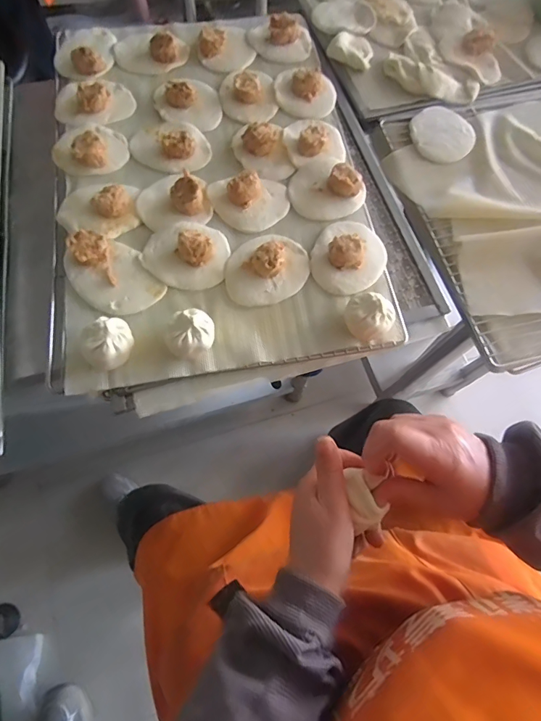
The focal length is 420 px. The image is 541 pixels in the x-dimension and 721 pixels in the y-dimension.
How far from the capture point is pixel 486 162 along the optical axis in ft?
1.923

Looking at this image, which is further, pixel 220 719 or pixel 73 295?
pixel 73 295

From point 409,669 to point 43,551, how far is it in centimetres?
116.8

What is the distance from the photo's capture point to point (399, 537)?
50.4cm

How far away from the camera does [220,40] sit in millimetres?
634

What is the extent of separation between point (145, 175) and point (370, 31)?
1.503 ft

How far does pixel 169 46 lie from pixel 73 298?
1.353ft

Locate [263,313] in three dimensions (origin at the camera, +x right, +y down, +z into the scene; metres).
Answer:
(-0.008, -0.054, 0.489)

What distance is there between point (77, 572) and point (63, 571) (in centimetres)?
3.9

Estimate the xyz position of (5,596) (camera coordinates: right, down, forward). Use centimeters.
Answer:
(-66.8, 59.5, 106.7)

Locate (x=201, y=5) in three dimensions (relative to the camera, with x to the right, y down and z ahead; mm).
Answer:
(-261, -1353, 1613)

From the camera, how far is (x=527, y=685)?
20.1 cm

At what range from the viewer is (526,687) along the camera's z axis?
199mm

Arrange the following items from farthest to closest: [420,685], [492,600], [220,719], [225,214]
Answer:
[225,214]
[492,600]
[220,719]
[420,685]

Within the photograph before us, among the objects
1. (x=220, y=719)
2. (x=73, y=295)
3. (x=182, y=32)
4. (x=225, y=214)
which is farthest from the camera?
(x=182, y=32)

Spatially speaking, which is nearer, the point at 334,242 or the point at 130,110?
the point at 334,242

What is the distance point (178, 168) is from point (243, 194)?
0.348 feet

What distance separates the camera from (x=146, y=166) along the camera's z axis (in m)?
0.559

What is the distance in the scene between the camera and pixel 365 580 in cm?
40.2

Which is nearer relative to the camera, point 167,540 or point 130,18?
point 167,540

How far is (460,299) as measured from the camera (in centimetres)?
51.9

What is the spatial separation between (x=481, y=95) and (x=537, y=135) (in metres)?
0.107

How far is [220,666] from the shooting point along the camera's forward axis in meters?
0.274
